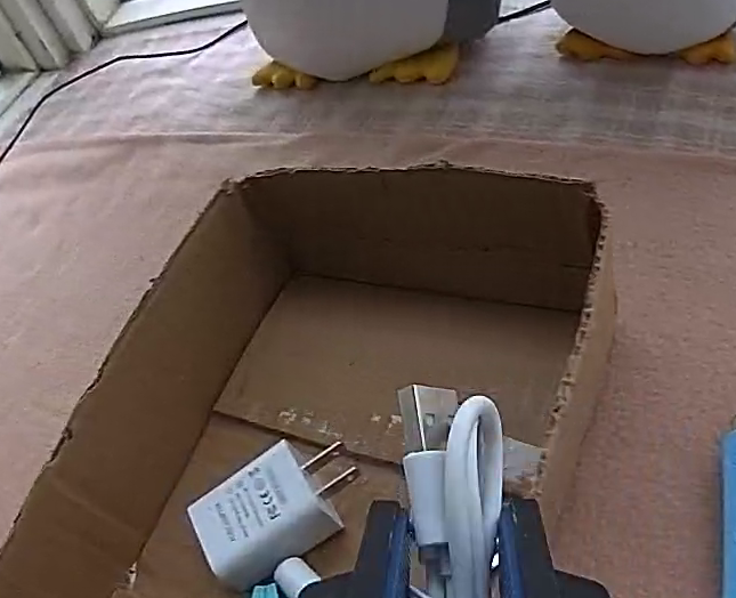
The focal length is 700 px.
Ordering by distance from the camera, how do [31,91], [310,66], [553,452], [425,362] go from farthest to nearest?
[31,91] → [310,66] → [425,362] → [553,452]

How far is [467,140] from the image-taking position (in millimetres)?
361

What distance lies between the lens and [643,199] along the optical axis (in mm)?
298

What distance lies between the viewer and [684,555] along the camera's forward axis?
199 mm

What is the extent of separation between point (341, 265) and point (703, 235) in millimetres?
158

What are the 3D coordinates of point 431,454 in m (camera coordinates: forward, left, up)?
(0.118, -0.011, -0.027)

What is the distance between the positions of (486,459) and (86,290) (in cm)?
34.4

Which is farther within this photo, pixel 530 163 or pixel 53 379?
pixel 53 379

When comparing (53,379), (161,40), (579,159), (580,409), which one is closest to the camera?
(580,409)

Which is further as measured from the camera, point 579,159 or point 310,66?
point 310,66

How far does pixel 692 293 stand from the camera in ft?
0.850

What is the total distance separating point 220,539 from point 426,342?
111mm

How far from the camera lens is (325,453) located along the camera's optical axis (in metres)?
0.266

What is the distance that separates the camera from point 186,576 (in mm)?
255

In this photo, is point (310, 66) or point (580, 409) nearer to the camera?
point (580, 409)

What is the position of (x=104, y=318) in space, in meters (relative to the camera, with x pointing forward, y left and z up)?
(0.381, 0.150, -0.010)

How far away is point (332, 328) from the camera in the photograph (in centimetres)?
30.5

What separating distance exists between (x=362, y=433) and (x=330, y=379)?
31mm

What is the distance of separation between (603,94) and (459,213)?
0.157 m

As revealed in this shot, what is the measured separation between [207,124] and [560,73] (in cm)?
24.3

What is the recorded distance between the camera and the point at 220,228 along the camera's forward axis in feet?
0.972

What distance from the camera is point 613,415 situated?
0.240m

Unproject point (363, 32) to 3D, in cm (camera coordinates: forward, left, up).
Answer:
(40.8, 0.6, 16.2)
